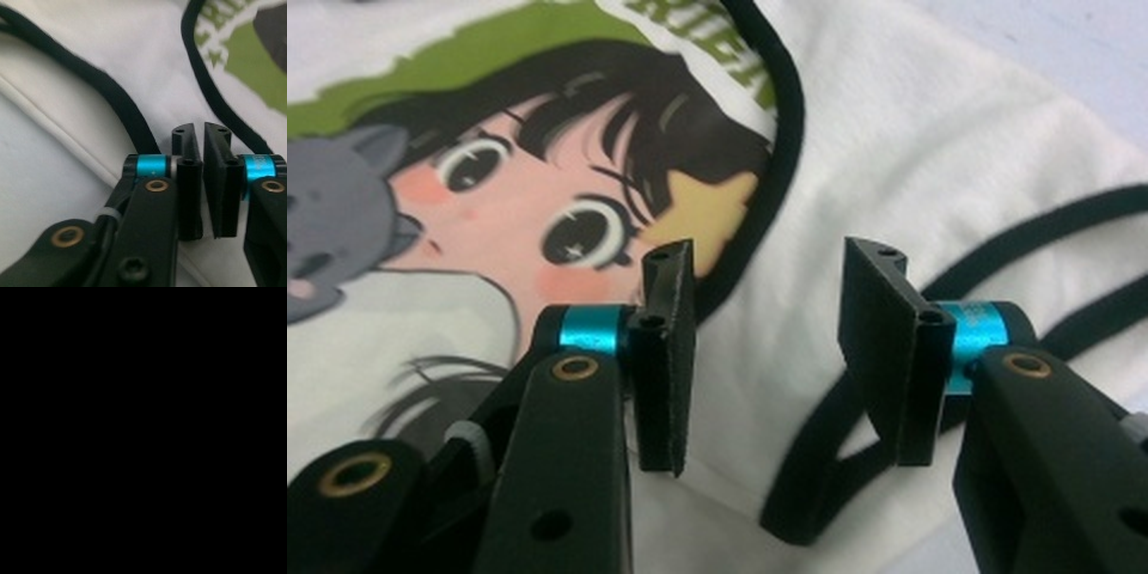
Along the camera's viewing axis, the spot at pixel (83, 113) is 0.129 m out.
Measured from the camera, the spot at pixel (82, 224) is 0.064 m away.
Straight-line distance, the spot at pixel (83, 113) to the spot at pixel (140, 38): 0.054 m.
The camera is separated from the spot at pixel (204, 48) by 0.154 m.
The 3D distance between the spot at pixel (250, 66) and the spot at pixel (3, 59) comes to 0.136 m.
